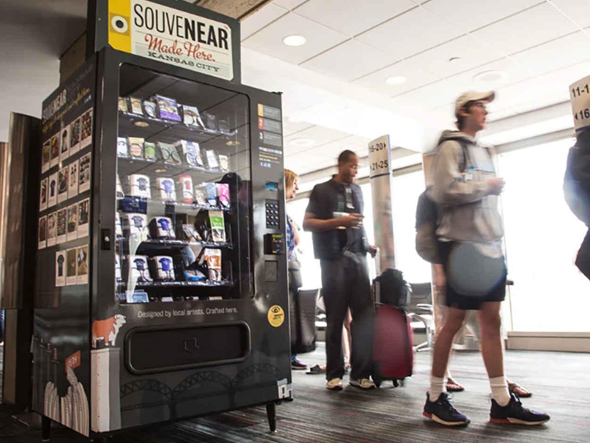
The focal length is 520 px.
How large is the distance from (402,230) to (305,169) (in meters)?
2.04

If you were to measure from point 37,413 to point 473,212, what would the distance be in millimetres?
2477

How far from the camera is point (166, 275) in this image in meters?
2.54

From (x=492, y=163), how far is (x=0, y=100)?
5.66m

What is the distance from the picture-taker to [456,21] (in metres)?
4.33

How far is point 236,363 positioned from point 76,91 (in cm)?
147

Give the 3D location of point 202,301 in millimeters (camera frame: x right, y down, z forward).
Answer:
(-420, 363, 2357)

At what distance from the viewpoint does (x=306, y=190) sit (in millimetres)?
10261

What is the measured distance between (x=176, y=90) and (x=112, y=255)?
0.95 metres

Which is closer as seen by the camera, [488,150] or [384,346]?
[488,150]

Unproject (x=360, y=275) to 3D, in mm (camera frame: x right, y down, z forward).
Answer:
(445, 367, 3514)

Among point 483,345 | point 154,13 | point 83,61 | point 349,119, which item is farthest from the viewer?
point 349,119

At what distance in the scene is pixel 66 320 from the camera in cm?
230

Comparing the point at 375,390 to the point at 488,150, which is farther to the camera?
the point at 375,390

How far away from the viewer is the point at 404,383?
143 inches

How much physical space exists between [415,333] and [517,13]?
4.45 meters

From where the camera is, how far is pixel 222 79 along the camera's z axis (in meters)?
2.60

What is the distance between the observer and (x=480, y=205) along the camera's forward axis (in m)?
2.32

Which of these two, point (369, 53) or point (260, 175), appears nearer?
point (260, 175)

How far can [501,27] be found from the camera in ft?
14.6

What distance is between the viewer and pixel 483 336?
2313 millimetres

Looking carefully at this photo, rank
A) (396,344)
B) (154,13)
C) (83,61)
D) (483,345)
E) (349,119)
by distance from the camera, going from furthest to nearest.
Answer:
(349,119) > (83,61) > (396,344) > (154,13) > (483,345)

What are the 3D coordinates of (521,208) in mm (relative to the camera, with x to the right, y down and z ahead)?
(3201, -179, 7215)
